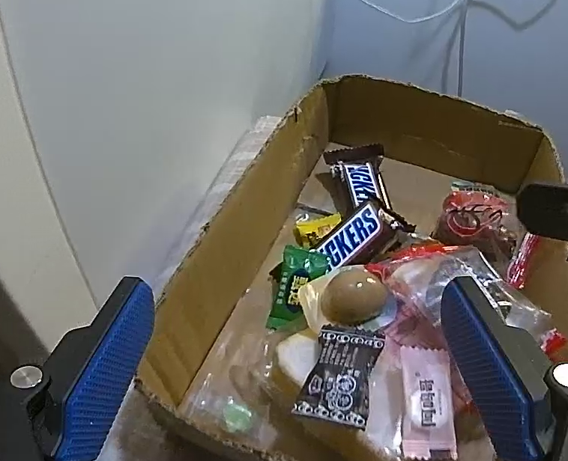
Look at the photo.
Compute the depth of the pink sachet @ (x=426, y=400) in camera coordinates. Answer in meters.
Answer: 0.165
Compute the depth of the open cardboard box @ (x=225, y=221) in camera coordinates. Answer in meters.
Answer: 0.224
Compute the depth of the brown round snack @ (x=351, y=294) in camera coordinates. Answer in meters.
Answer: 0.202
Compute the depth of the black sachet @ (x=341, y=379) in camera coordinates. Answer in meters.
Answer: 0.173
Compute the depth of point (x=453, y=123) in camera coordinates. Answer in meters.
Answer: 0.310
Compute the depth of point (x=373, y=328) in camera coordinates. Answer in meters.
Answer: 0.199
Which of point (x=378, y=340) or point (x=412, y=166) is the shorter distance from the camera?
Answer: point (x=378, y=340)
